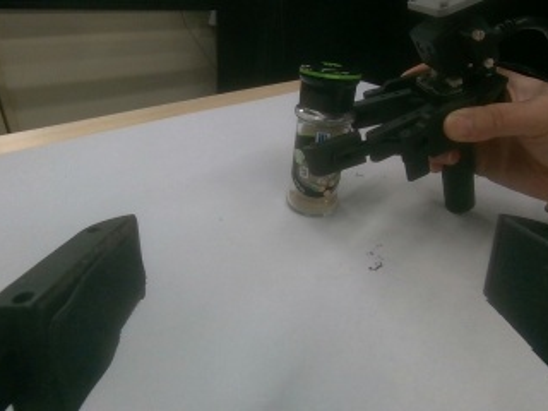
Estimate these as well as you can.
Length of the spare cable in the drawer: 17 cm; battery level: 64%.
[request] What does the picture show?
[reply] A hand holds a black gripper device around a small glass jar on a white table, with another gripper's dark jaws at the edges of the view.
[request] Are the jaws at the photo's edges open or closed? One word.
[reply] Open
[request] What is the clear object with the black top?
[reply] It is a small glass spice jar.
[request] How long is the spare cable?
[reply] 17 cm
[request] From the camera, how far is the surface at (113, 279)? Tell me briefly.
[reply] 0.077 m, roughly.
